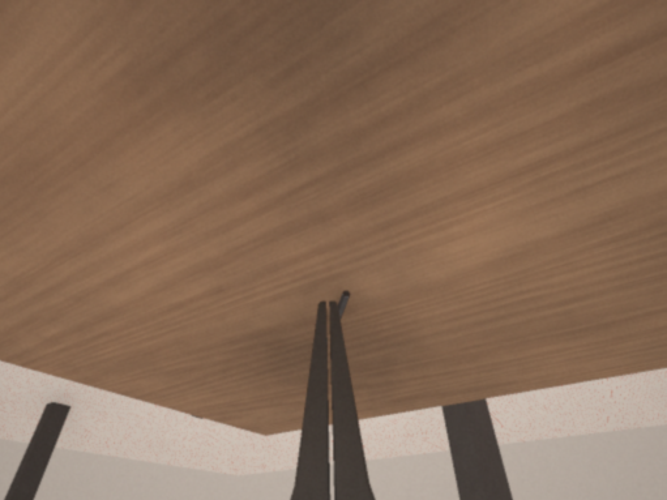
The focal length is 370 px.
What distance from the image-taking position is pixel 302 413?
0.333 m

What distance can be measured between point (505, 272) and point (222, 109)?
132 mm

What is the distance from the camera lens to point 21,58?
0.285ft

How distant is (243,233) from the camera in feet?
0.451

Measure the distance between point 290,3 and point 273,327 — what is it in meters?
0.154

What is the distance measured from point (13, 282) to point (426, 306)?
188 mm

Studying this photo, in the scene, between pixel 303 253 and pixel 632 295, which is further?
pixel 632 295

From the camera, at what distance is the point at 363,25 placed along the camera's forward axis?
3.26 inches

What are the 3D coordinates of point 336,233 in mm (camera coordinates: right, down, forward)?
(1, -6, 139)

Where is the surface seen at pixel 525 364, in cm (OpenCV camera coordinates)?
(13.0, 7.8, 25.0)

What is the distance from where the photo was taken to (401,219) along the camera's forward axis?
134 millimetres

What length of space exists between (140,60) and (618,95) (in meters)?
0.122

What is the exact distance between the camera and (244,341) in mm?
211

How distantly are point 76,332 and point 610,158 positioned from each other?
0.251 meters

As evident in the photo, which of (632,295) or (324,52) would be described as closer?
(324,52)

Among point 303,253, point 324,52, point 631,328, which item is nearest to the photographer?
point 324,52

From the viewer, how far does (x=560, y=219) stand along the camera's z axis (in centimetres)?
13.5

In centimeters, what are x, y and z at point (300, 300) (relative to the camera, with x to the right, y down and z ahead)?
(-1.6, 2.5, 17.7)

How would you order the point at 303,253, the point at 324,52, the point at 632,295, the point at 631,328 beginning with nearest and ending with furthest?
the point at 324,52 < the point at 303,253 < the point at 632,295 < the point at 631,328

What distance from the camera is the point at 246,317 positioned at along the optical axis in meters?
0.189

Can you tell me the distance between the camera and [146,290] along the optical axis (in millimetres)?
167

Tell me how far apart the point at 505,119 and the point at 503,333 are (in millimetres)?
146

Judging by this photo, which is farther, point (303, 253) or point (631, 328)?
point (631, 328)
